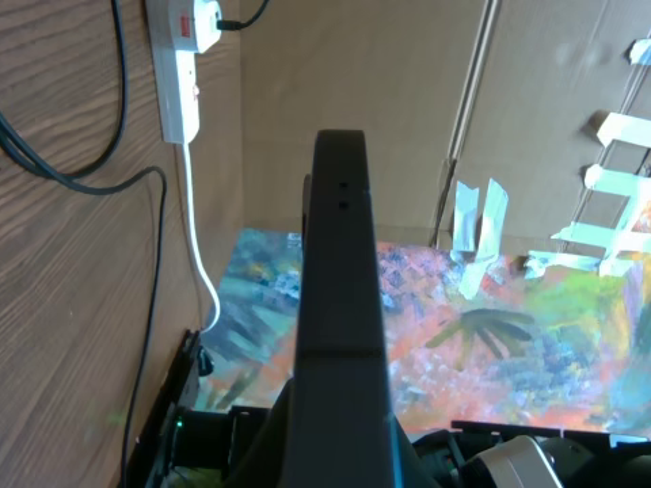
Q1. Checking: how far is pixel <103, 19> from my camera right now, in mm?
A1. Close to 342mm.

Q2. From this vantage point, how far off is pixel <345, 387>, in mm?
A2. Depth: 68mm.

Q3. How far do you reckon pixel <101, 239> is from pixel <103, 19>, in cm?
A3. ~17.3cm

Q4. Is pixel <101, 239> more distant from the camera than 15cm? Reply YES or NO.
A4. YES

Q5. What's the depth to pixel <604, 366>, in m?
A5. 1.236m, roughly.

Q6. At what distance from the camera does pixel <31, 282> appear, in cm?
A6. I'd estimate 29.1cm.

